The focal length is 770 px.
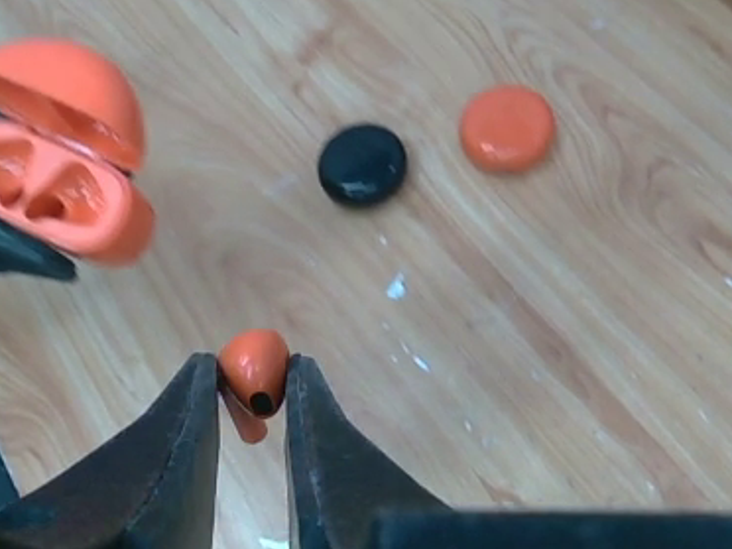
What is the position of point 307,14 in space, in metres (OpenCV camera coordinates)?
(-0.037, -0.164, 0.481)

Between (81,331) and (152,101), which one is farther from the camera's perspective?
(152,101)

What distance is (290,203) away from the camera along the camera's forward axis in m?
0.431

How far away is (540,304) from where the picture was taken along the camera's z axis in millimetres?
390

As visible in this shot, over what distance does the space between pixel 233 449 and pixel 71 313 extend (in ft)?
0.420

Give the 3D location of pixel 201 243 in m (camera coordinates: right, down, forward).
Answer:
(-0.094, -0.018, 0.430)

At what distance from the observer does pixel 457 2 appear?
18.37 inches

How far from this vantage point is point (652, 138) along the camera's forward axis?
1.362ft

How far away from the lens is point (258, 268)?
419 mm

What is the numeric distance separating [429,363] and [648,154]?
158 mm

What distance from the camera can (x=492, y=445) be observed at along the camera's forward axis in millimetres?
367

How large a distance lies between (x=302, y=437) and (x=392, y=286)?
0.304 meters

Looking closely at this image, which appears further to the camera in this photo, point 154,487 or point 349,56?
point 349,56

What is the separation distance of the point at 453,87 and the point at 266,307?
0.543ft

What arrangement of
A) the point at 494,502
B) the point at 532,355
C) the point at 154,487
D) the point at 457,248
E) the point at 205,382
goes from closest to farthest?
the point at 154,487
the point at 205,382
the point at 494,502
the point at 532,355
the point at 457,248

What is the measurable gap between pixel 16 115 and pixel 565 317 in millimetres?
287

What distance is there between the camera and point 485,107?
0.413m

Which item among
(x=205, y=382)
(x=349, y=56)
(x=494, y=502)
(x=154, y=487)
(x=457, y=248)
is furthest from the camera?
(x=349, y=56)

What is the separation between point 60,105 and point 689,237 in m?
0.328

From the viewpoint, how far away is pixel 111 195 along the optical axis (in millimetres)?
158

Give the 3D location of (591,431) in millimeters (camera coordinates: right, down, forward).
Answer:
(103, 73, 364)

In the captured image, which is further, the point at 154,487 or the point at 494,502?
the point at 494,502

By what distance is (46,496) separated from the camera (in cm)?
7.8
